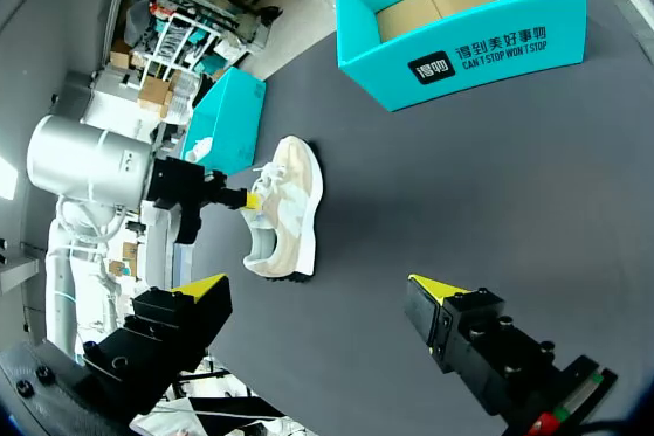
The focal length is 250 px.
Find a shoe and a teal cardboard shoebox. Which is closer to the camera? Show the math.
Shoe: at (288, 187), depth ≈ 44.2 cm
Teal cardboard shoebox: at (434, 6), depth ≈ 35.3 cm
Depths: 35.3 < 44.2
Closer: teal cardboard shoebox
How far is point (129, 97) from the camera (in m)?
3.612
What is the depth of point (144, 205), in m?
1.790
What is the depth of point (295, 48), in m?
2.285
